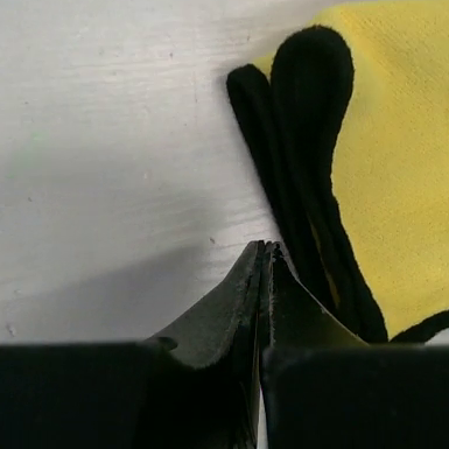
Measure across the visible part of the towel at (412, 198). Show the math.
True size ≈ 14.9 cm
Endpoints: (370, 1), (441, 329)
Size in the image = √((441 − 370)² + (329 − 1)²) = 336 px
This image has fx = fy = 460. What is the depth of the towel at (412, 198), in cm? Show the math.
Depth = focal length × true size / size in the image = 460 × 14.9 / 336 = 20.4 cm
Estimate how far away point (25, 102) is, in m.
0.147
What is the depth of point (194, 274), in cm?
17.5
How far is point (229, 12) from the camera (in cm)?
17.4
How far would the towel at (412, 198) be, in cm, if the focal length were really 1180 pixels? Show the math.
Depth = focal length × true size / size in the image = 1180 × 14.9 / 336 = 52.3 cm
